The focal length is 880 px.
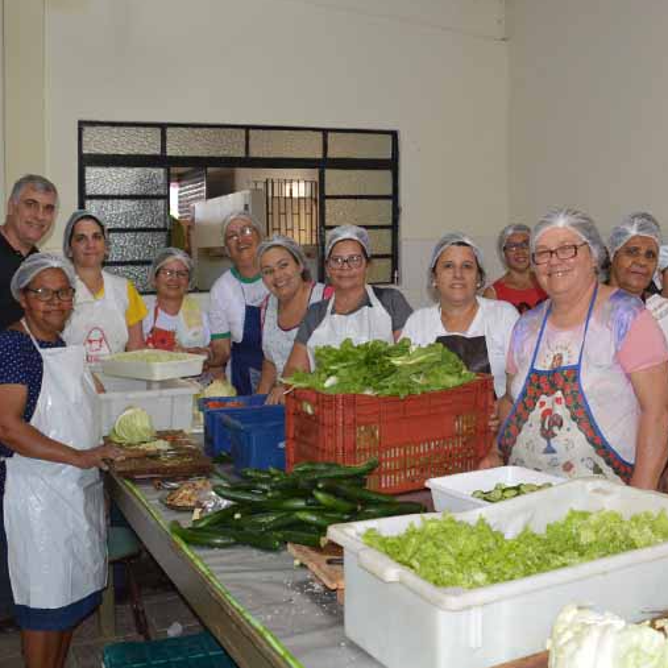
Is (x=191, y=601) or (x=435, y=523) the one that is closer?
(x=435, y=523)

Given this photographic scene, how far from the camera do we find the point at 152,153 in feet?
22.6

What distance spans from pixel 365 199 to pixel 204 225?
56.0 inches

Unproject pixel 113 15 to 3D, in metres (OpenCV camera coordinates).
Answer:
(-1.67, -2.43, 6.64)

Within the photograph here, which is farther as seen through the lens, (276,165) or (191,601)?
(276,165)

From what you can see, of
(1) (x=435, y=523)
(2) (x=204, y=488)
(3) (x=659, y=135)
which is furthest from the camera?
(3) (x=659, y=135)

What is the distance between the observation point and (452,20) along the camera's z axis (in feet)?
25.5

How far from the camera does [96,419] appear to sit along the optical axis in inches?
139

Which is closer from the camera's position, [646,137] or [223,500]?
[223,500]

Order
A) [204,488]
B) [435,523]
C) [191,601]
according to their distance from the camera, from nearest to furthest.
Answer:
[435,523] < [191,601] < [204,488]

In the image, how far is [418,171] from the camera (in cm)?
774

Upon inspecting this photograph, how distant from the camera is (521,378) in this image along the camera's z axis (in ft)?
10.2

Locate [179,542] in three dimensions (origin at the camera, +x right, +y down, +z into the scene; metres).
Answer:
(-0.43, 0.59, 2.47)

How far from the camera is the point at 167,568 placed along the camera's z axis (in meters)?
2.65

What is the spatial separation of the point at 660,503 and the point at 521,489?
0.42 m

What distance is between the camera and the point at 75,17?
6540 mm

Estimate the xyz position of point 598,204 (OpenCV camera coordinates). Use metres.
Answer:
(2.10, -1.02, 6.94)

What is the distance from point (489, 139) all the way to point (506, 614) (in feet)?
22.8

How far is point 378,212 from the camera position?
7.67m

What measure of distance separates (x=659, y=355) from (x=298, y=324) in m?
2.17

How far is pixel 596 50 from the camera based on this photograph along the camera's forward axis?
22.6ft

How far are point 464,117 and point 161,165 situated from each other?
110 inches

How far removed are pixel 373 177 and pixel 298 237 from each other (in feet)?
2.84
